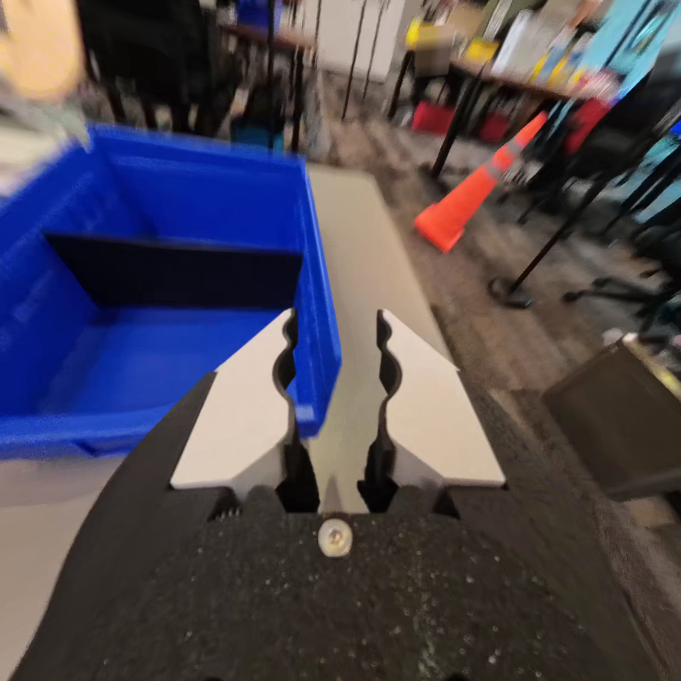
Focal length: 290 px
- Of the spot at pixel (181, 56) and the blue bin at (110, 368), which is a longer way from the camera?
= spot at pixel (181, 56)
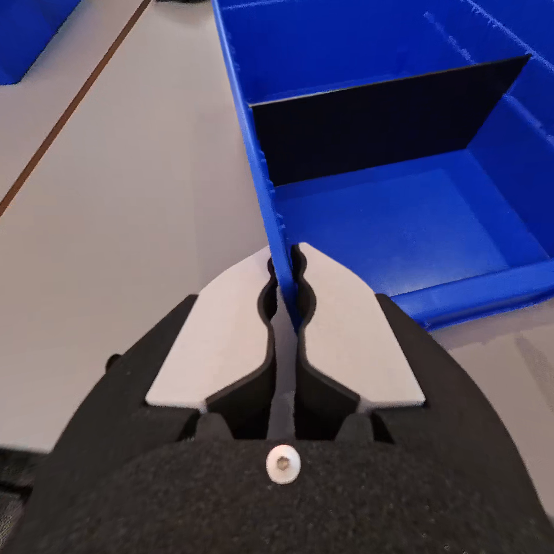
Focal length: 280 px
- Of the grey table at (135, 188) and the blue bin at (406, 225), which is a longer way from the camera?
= grey table
